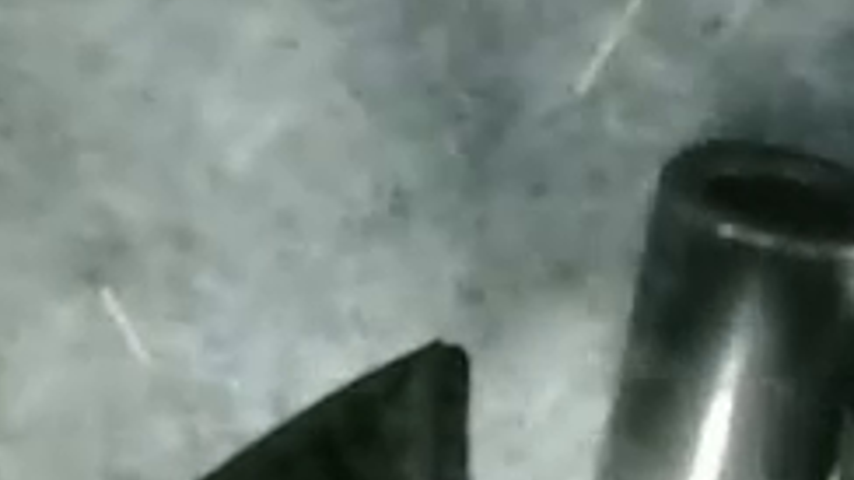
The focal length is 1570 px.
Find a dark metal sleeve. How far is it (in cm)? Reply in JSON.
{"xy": [768, 240], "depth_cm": 10.6}
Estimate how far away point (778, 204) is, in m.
0.111
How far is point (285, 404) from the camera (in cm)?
12.7
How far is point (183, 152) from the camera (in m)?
0.118
